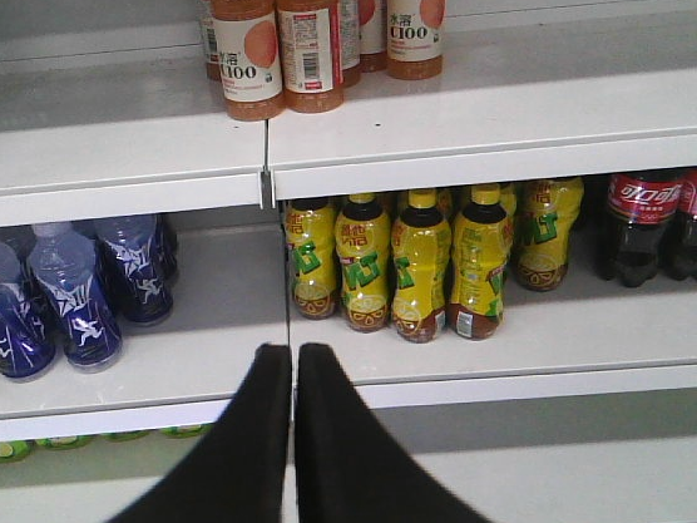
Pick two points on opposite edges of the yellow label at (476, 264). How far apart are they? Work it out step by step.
True size ≈ 5.5 cm
Edges: (454, 262), (504, 267)
Size in pixels = √((504 - 454)² + (267 - 262)²) = 50 px
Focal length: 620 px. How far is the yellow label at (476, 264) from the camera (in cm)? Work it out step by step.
Depth = focal length · true size / size in pixels = 620 · 5.5 / 50 = 68.2 cm
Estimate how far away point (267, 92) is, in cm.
64.4
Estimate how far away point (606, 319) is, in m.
0.782
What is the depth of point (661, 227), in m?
0.775
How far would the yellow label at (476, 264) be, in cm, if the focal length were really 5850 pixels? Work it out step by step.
Depth = focal length · true size / size in pixels = 5850 · 5.5 / 50 = 643.5 cm
